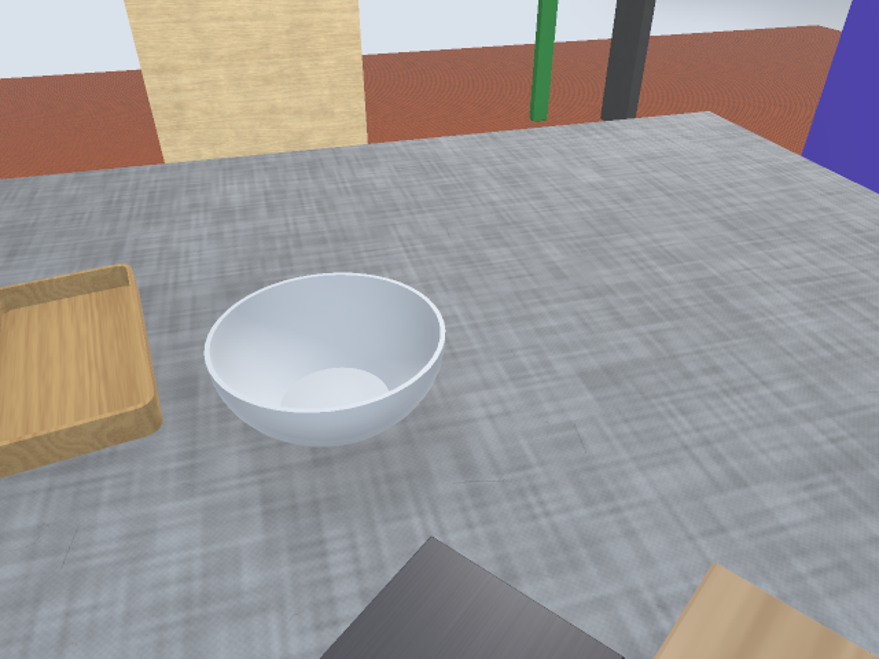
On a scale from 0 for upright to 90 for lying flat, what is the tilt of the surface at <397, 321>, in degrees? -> About 27 degrees.
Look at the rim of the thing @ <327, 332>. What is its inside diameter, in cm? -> About 8.4 centimetres.
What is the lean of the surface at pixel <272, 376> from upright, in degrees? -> About 48 degrees.
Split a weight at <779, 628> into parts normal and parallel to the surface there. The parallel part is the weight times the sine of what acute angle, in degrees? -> About 0 degrees.
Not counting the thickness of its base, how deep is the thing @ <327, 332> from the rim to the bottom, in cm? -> About 3.4 centimetres.
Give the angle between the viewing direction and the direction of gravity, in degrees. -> About 55 degrees.
